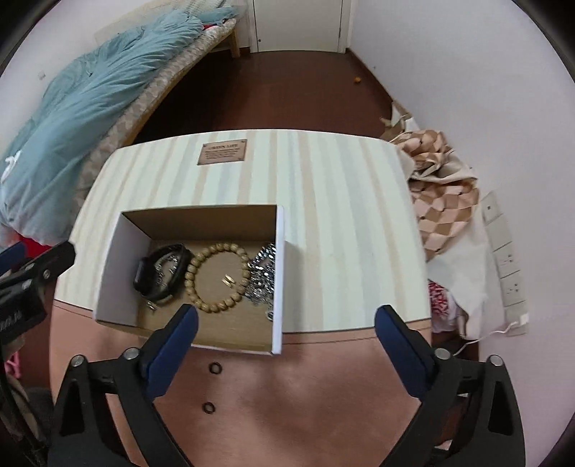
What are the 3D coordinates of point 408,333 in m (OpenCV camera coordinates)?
(0.052, 0.038, 0.079)

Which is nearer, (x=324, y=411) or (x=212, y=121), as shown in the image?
(x=324, y=411)

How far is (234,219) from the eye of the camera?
20.6 cm

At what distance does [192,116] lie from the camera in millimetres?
1076

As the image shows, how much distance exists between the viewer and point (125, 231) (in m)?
0.20

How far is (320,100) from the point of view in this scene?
1.10m

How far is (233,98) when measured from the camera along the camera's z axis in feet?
3.72

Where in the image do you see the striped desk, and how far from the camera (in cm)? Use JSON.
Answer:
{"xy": [323, 187], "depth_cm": 27.9}

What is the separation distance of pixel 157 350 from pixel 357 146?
0.35m

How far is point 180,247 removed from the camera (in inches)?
9.08

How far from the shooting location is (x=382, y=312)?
9.9 centimetres

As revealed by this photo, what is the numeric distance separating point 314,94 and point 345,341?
4.566 ft

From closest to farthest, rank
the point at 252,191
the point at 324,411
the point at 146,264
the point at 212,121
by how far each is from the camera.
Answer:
the point at 324,411, the point at 146,264, the point at 252,191, the point at 212,121

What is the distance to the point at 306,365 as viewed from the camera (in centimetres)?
19.5

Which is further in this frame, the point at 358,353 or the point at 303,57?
the point at 303,57

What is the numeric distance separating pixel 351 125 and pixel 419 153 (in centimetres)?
57.6

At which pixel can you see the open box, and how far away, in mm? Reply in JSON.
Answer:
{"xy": [119, 262], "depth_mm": 186}

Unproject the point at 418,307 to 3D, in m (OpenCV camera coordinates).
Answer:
(0.151, 0.072, 0.213)

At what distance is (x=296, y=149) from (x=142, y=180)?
253mm
